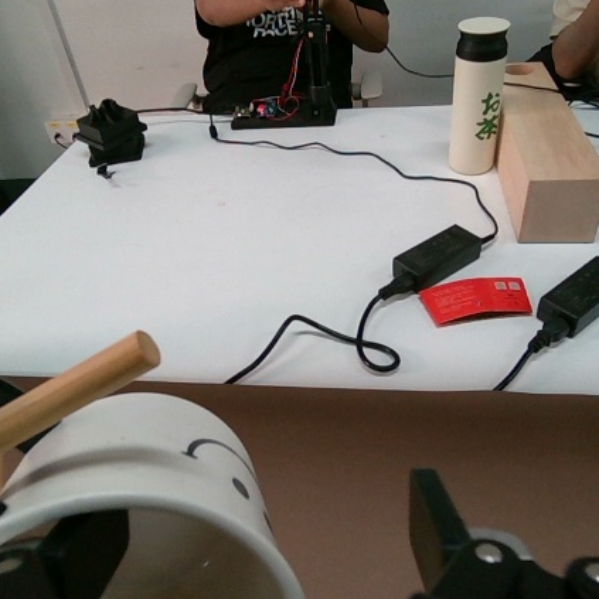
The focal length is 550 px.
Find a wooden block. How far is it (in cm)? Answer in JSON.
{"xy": [552, 176], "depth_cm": 63.9}
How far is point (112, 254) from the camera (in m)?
0.751
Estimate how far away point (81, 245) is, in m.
0.774
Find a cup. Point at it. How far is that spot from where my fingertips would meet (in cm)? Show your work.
Where the fingertips would meet: pixel (270, 488), depth ≈ 16.4 cm
Cup: pixel (480, 54), depth ≈ 72.0 cm
Forward = object depth − fingertip depth = 72.0 − 16.4 = 55.6 cm
Right of the fingertips ≈ 24.3 cm
Down from the fingertips ≈ -36.2 cm
Straight-line distance = √(forward² + right² + down²) = √(55.6² + 24.3² + (-36.2)²) = 70.7 cm
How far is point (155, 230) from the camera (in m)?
0.790
